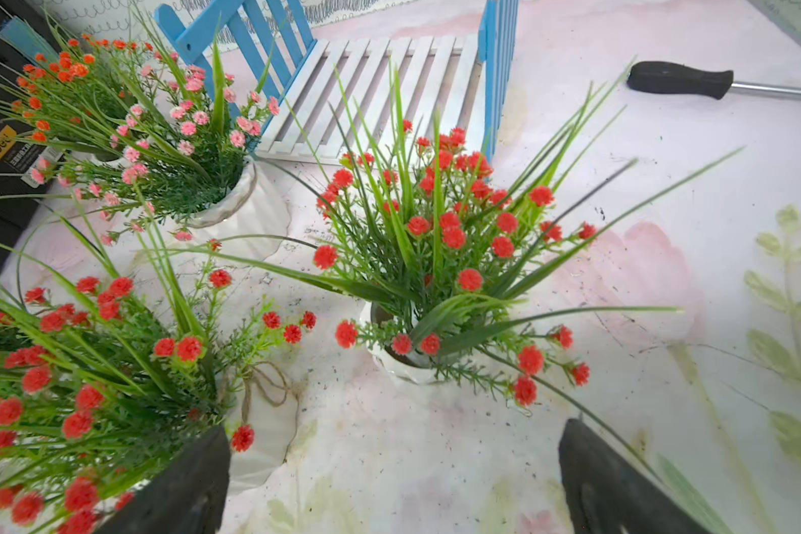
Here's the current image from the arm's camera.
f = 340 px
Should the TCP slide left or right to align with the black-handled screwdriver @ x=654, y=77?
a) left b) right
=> b
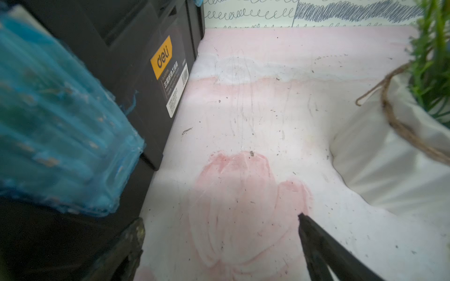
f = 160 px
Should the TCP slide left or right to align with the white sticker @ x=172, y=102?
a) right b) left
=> b
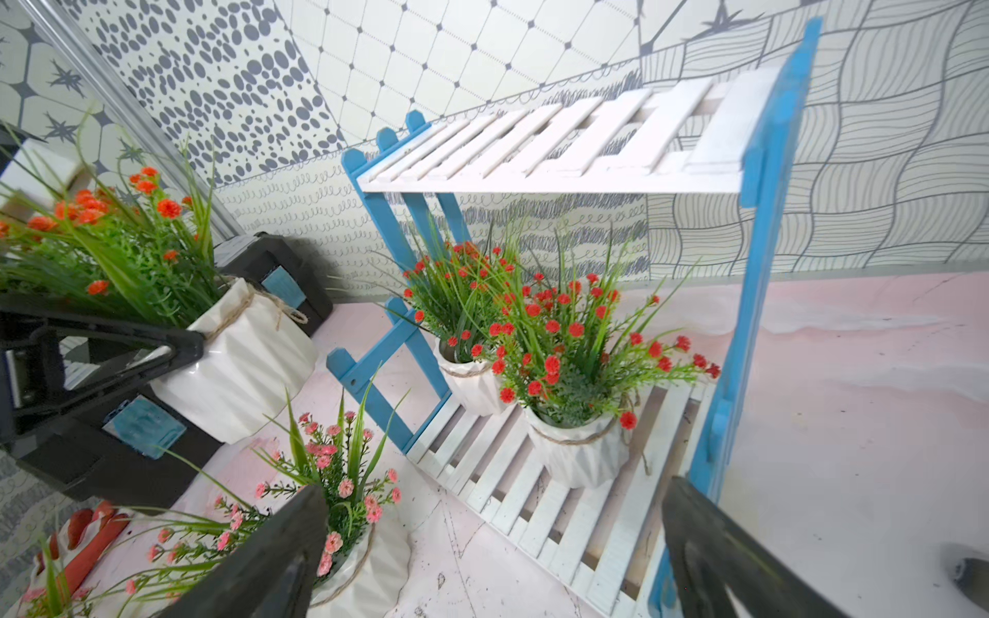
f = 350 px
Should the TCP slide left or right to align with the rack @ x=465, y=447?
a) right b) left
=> b
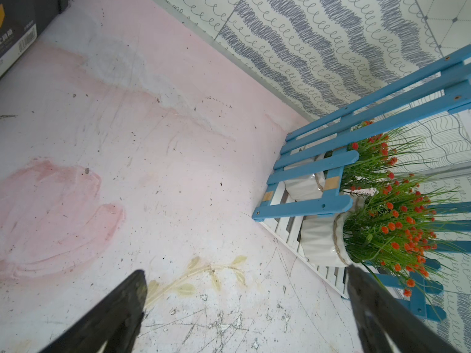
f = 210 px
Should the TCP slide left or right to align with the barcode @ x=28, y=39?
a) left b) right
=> a
